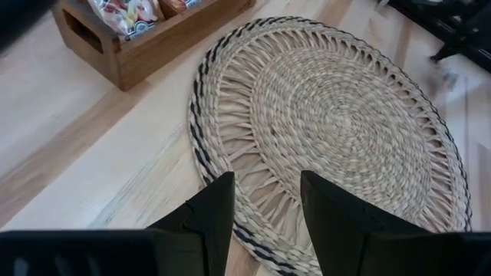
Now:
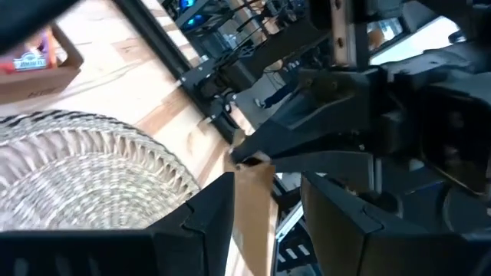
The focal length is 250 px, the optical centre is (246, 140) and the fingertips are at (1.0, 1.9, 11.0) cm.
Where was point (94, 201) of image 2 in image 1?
[313, 86]
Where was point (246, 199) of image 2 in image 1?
out of view
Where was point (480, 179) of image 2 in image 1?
out of view
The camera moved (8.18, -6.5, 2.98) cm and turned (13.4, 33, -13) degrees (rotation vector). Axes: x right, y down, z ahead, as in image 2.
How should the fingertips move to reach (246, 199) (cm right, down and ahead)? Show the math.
In image 1: out of view, so can't triangulate
Depth ≈ 14.0 cm
Right of the camera = (x - centre x) · depth / focal length = (246 - 246) · 14.0 / 250 = 0.0 cm
Down from the camera = (y - centre y) · depth / focal length = (199 - 140) · 14.0 / 250 = 3.3 cm
Offset = (right, down, depth) - fingertips = (0.0, 3.3, 14.0) - (1.0, 1.9, 11.0) = (-1.0, 1.4, 3.0) cm
If I closed now, would that point be between the fingertips? no
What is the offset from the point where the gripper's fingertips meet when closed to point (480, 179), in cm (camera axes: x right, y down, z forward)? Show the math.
In image 1: out of view, so can't triangulate
Depth ≈ 10.9 cm
Right of the camera ≈ 10.4 cm
Down from the camera ≈ 1.7 cm
Offset = (right, down, depth) - fingertips = (10.4, 1.7, 10.9) - (1.0, 1.9, 11.0) = (9.4, -0.2, -0.1) cm
If I closed now, would that point be between the fingertips? no
